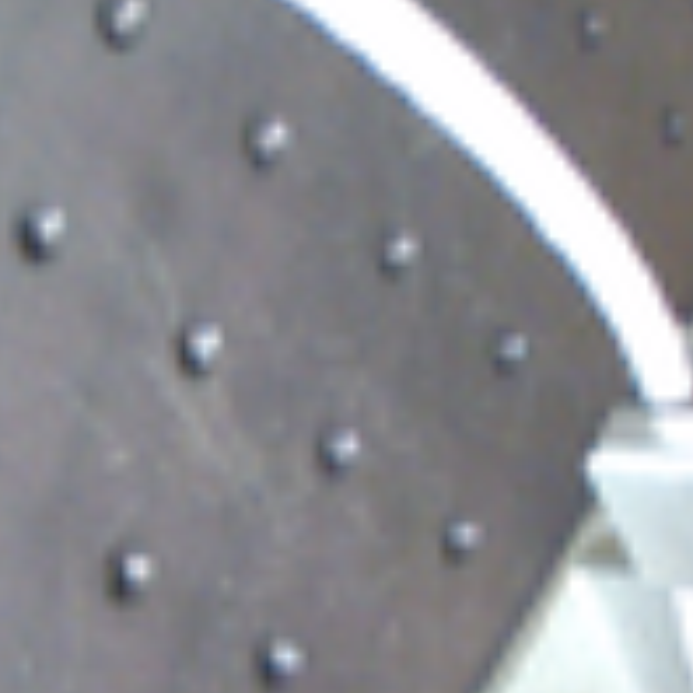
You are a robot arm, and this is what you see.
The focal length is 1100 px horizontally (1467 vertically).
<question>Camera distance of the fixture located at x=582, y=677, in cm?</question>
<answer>Estimated at 18.0 cm.</answer>
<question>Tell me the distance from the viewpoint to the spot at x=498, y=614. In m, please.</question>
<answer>The spot at x=498, y=614 sits about 0.174 m away.</answer>
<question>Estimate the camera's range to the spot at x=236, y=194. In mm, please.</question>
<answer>That's 152 mm.</answer>
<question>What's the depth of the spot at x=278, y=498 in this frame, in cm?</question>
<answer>About 15.3 cm from the camera.</answer>
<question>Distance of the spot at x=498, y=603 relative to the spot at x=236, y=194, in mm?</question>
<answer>Around 65 mm.</answer>
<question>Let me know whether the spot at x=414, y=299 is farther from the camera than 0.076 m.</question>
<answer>yes</answer>
